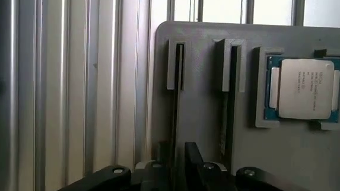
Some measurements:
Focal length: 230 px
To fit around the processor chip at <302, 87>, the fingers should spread thirty-eight millimetres.
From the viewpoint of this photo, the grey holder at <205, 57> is one hundred seventy-nine millimetres away.
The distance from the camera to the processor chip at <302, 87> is one hundred sixty-three millimetres.
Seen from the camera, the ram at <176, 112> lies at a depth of one hundred seventy-two millimetres.
